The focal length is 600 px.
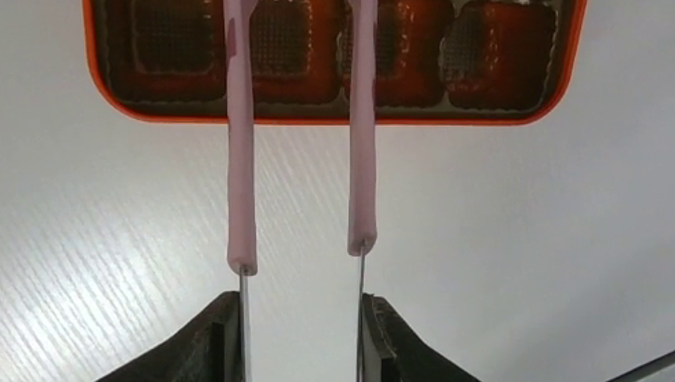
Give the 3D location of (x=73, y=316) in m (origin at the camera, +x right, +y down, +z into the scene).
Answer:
(-0.132, 0.062, 0.291)

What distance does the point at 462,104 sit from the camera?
0.249 meters

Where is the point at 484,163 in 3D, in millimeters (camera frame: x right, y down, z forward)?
(76, -14, 316)

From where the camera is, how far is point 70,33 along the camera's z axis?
0.824 ft

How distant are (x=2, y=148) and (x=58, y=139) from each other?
0.024m

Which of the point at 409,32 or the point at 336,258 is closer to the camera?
the point at 409,32

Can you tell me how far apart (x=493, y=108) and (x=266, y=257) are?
133 millimetres

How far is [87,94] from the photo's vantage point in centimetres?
26.0

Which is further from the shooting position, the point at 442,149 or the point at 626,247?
the point at 626,247

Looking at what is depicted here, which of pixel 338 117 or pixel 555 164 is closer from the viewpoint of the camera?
pixel 338 117

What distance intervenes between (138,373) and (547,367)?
336 millimetres

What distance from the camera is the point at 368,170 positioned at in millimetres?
149

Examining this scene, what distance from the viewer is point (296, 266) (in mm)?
310

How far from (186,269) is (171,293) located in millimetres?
15

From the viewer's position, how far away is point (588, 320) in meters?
0.368

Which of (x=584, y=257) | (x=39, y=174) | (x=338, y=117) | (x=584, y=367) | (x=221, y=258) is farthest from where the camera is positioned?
(x=584, y=367)

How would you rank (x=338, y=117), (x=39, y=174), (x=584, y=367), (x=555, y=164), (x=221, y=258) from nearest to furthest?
1. (x=338, y=117)
2. (x=39, y=174)
3. (x=221, y=258)
4. (x=555, y=164)
5. (x=584, y=367)

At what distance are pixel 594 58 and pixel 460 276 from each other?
0.133 meters

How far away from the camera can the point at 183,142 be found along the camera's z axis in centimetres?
27.6

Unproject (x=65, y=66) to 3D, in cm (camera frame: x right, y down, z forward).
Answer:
(-11.5, -5.2, 25.4)

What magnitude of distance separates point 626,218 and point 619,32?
0.107 m

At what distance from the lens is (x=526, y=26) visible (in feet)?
0.831

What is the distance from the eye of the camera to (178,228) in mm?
289
